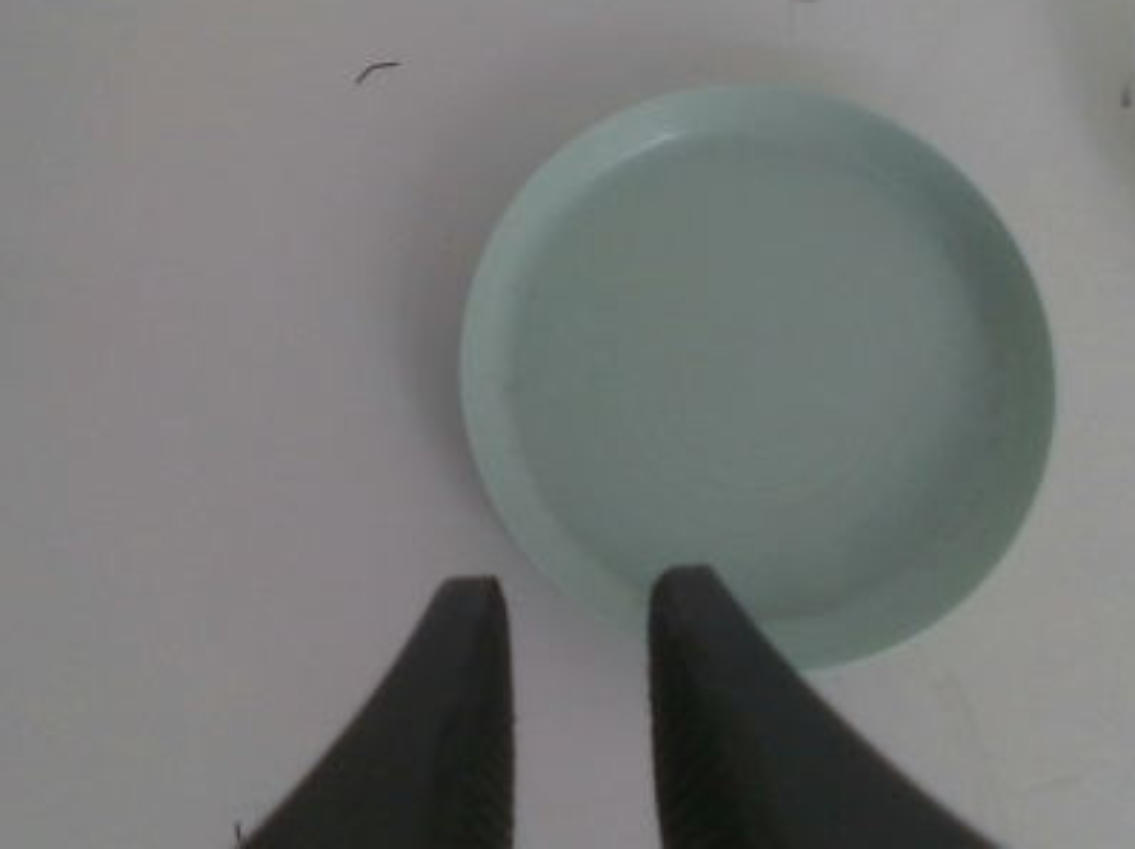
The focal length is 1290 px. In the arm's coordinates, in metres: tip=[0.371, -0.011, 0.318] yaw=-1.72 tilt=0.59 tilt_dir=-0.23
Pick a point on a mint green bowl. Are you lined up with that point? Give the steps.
Mint green bowl: pixel (756, 338)
Where the gripper would land: (526, 644)
Gap right in the picture ≈ 0.078 m
Gap up in the picture ≈ 0.095 m
Picture right, in the arm's axes = (cos(yaw), sin(yaw)) = (cos(-1.72), sin(-1.72)) = (-0.149, -0.989)
Picture up, in the arm's axes = (-sin(yaw), cos(yaw)) = (0.989, -0.149)
Move = gap right * picture right + gap up * picture up = 0.078 * (-0.149, -0.989) + 0.095 * (0.989, -0.149) = (0.082, -0.091) m
New position = tip + move = (0.371, -0.011) + (0.082, -0.091) = (0.453, -0.102) m
Distance to move = sqrt(0.082^2 + (-0.091)^2) = 0.122 m
Lined up (within 0.02 m)? 0.122 >= 0.02, so no
